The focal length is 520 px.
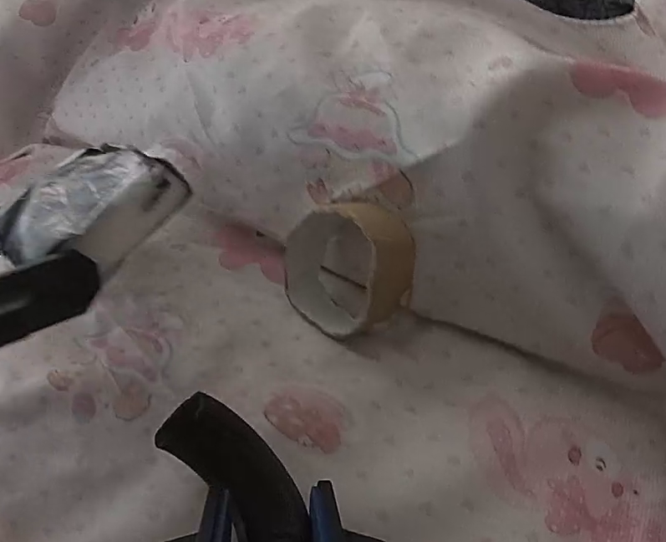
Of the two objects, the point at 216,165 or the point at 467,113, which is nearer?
the point at 467,113

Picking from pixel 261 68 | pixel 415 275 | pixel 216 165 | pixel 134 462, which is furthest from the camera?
pixel 216 165

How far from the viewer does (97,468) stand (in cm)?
14.6

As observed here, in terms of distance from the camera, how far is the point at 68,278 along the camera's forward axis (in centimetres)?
11.9

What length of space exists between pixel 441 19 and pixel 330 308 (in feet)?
0.410

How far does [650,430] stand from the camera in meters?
0.151

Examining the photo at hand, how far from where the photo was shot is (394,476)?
140mm

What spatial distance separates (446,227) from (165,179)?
0.299 feet

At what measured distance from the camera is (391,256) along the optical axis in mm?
169

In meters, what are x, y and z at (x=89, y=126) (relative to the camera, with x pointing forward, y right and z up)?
(0.298, -0.152, 0.099)

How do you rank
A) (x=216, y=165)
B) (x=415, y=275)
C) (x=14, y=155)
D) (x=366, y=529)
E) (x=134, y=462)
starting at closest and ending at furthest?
(x=366, y=529)
(x=134, y=462)
(x=415, y=275)
(x=216, y=165)
(x=14, y=155)

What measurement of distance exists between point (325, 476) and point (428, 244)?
3.35 inches

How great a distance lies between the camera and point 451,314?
185 mm

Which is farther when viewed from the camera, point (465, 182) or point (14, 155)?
point (14, 155)

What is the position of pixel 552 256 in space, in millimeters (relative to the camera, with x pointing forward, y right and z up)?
(159, 72, 7)

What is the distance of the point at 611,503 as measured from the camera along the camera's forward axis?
0.431ft

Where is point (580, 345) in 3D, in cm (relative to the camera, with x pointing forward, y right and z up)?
(16.1, 8.6, -2.2)

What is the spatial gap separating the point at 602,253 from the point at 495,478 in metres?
0.075

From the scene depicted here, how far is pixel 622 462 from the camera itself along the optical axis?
142mm

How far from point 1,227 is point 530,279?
178 mm

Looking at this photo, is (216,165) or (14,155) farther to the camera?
(14,155)

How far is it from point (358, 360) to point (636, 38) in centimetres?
19.2

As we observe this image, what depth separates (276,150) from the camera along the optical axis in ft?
0.678
